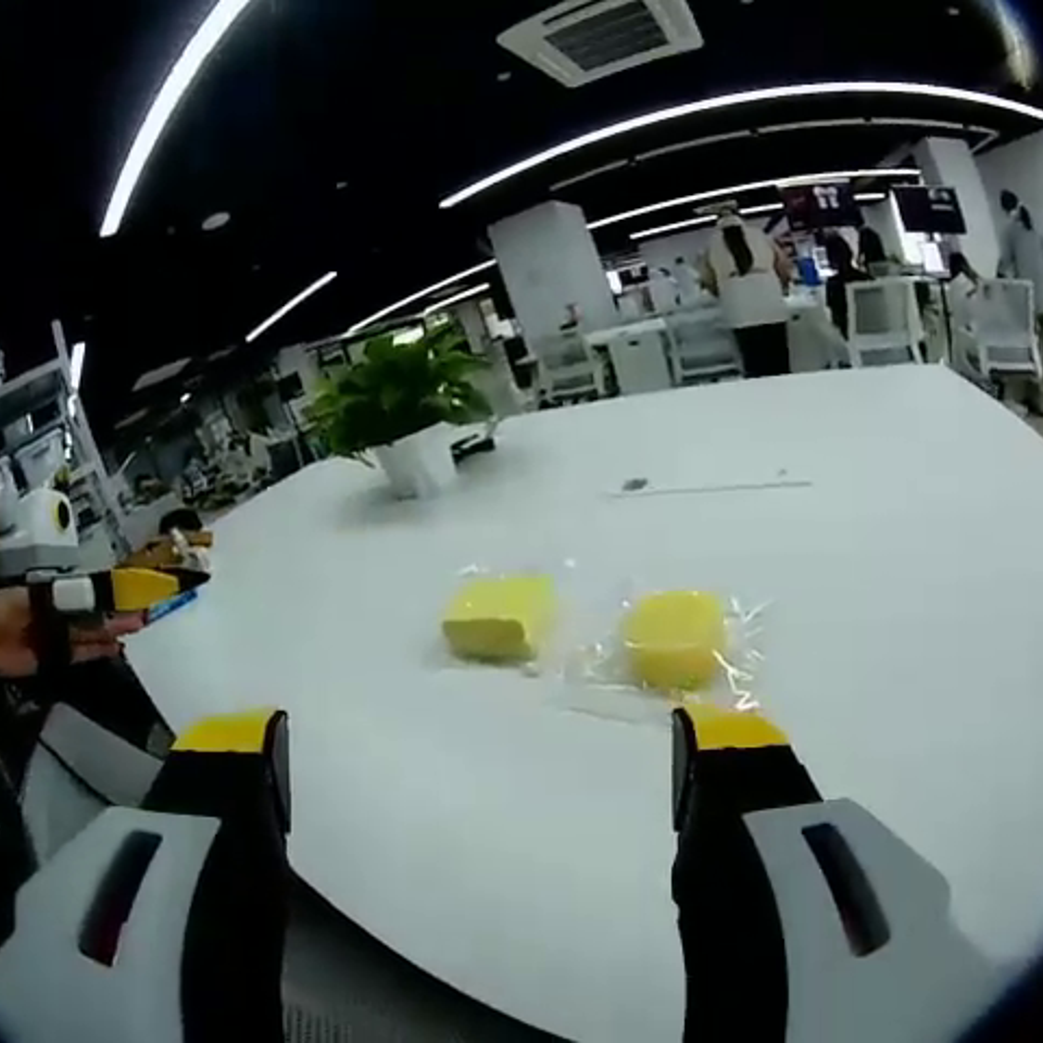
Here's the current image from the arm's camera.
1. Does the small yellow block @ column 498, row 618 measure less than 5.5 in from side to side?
Yes.
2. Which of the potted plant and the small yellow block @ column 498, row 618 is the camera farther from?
The potted plant is the farther one.
